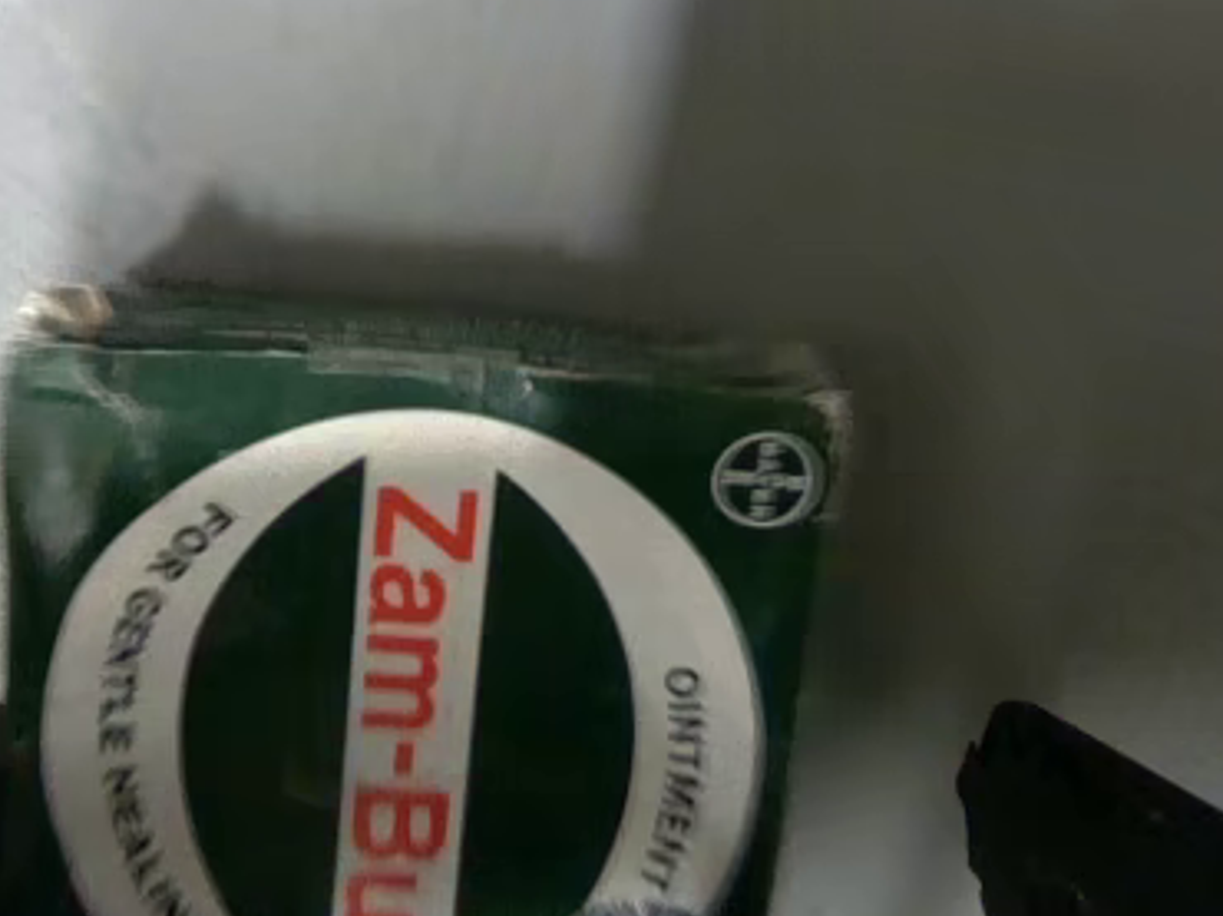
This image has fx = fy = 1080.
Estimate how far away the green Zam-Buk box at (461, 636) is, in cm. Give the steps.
Real size ≈ 5.9 cm
Opposite edges: (6, 633), (796, 639)
Size in the image = sqrt((796 - 6)^2 + (639 - 633)^2) = 790 px
Depth = focal length * real size / size in the image = 1080 * 5.9 / 790 = 8.1 cm
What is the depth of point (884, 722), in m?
0.11
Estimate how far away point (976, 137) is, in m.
0.10
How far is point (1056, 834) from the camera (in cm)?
8.1
